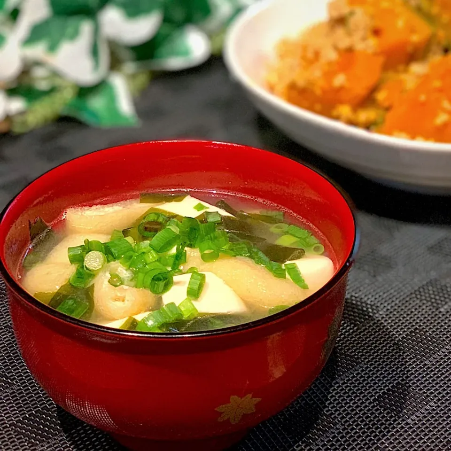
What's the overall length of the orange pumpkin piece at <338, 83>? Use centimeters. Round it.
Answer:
Estimated 4 centimeters.
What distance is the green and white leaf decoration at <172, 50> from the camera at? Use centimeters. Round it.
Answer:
Roughly 56 centimeters from the viewpoint.
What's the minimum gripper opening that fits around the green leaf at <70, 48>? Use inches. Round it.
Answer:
roughly 2 inches
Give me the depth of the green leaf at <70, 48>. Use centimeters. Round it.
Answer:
50 centimeters.
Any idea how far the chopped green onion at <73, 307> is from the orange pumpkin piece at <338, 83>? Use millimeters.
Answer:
It comes to 183 millimeters.
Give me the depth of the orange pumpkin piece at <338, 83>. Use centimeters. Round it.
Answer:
It's about 40 centimeters away.
